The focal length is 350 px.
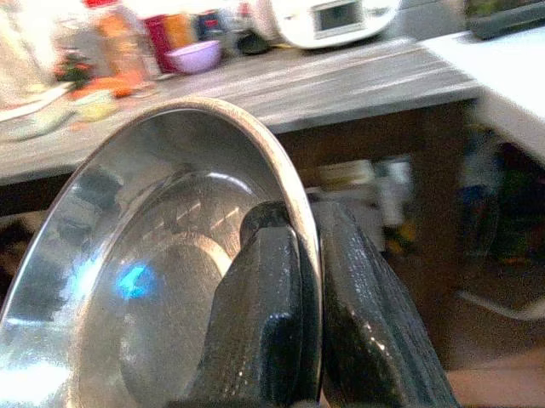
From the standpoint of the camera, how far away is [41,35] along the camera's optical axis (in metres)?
1.103

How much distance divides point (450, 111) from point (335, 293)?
0.460m

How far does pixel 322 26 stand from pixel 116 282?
746 mm

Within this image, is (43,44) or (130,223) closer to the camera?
(130,223)

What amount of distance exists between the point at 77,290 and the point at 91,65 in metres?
1.064

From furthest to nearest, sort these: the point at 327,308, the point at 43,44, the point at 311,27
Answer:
the point at 43,44 → the point at 311,27 → the point at 327,308

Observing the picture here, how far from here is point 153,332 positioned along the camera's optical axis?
0.489ft

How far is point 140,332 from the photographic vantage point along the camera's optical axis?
154 mm

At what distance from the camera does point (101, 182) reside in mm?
173

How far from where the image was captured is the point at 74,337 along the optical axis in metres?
0.166

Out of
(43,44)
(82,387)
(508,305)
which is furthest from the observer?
(43,44)

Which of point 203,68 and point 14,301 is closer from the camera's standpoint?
point 14,301

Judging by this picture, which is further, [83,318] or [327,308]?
[83,318]

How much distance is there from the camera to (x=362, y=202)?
100.8 centimetres

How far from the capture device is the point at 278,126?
0.466 meters

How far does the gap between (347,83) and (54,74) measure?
2.810ft

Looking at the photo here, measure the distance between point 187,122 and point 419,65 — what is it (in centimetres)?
52.4

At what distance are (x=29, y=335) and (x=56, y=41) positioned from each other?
114.7 cm

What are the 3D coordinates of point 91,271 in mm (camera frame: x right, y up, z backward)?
(-92, -37, -175)

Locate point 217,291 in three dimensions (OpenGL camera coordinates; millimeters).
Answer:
(-11, -19, -71)

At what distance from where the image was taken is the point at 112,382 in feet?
0.496

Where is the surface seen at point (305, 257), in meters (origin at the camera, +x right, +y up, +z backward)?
(0.007, -0.013, -0.075)

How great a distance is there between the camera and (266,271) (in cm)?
6.6
